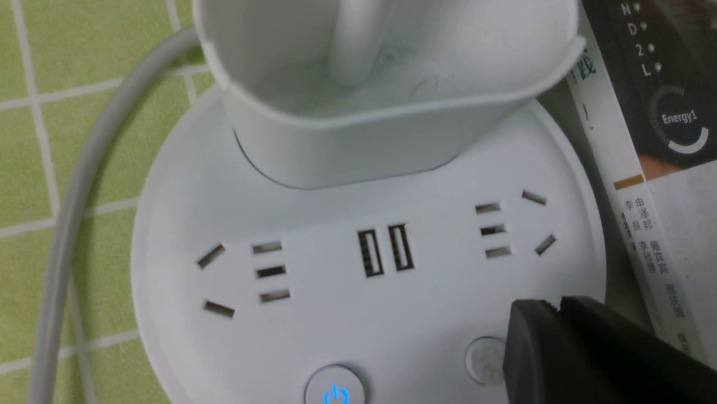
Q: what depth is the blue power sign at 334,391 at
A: 5.0 inches
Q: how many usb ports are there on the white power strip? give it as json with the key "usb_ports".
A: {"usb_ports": 2}
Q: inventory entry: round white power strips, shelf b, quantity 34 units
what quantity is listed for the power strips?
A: the entry lists 34 units.
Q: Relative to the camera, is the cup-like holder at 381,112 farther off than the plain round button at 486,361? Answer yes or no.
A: no
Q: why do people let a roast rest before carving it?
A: resting helps the meat hold on to its juices when it's cut.
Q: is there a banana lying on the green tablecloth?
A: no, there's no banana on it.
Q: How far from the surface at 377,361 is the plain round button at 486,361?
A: 1.2 inches
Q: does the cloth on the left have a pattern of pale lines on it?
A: yes, it has pale lines crossing it in a grid.
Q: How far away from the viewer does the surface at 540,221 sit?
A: 5.7 inches
